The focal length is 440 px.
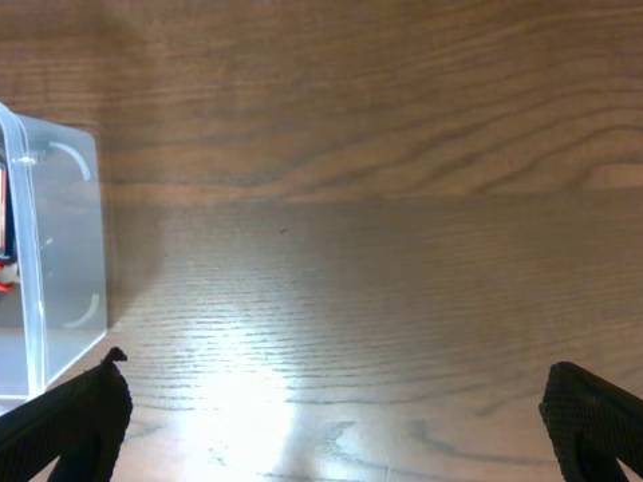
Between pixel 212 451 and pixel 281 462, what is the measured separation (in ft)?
0.194

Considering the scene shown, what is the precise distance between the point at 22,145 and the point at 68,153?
0.065 metres

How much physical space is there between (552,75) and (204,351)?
1.092 ft

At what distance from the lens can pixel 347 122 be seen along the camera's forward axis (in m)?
0.314

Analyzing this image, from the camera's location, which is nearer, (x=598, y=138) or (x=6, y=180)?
(x=598, y=138)

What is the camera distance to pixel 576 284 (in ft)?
1.059

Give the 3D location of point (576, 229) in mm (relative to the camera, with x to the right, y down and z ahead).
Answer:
(190, -8, 316)

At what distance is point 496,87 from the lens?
11.96 inches

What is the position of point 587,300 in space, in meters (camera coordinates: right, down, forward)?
(0.203, 0.045, 0.324)

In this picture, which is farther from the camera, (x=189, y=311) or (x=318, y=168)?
(x=189, y=311)

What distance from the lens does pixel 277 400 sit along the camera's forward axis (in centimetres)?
35.4

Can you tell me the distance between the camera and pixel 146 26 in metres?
0.312

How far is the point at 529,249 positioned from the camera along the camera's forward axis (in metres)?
0.321

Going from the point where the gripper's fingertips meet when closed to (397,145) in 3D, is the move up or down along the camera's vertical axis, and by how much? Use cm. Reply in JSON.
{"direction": "up", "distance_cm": 10.4}

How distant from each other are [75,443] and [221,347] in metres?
0.273

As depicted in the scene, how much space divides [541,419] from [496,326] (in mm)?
89

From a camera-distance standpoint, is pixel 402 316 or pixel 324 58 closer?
pixel 324 58

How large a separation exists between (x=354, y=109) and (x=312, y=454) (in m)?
0.278

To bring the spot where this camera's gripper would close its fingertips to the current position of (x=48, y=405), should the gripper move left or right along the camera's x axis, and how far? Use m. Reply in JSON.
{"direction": "left", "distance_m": 0.049}

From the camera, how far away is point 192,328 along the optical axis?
1.144 feet

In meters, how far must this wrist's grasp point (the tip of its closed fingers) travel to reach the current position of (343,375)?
0.263

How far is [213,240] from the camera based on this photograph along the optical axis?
0.335 m

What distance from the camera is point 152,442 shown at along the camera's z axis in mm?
368

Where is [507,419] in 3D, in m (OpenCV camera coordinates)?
(0.149, 0.144, 0.344)

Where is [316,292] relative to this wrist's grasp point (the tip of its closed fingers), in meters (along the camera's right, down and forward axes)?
(-0.006, 0.005, 0.242)
